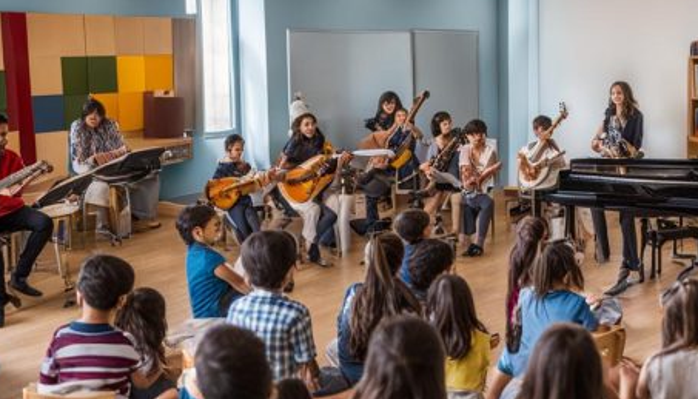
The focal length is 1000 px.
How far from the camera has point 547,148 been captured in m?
7.70

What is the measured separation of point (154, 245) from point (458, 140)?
2699 mm

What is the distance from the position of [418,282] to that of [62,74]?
524 cm

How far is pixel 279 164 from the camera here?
8091 mm

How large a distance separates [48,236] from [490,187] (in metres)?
3.49

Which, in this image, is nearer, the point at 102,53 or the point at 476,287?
the point at 476,287

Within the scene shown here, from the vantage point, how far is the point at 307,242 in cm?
785

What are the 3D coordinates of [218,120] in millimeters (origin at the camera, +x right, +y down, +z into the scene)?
(-1288, -776, 9980)

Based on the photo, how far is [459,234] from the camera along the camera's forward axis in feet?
27.1

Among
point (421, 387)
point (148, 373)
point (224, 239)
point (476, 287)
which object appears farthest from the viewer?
point (224, 239)

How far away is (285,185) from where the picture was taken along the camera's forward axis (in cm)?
795

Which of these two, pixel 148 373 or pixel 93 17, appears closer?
pixel 148 373

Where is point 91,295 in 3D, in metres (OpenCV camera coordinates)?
(-0.92, 0.34, 3.65)

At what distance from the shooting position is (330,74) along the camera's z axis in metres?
10.1

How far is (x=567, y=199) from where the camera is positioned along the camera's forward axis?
6.81 metres

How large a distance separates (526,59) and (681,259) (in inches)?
169

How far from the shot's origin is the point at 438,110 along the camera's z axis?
11.2 m

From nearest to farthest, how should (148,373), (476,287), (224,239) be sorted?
1. (148,373)
2. (476,287)
3. (224,239)

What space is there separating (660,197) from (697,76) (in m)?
3.44

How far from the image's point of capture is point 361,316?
382cm

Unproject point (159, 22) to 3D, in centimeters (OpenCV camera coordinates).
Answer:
(-171, -160, 916)

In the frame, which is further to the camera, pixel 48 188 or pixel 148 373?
pixel 48 188

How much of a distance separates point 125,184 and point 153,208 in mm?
766
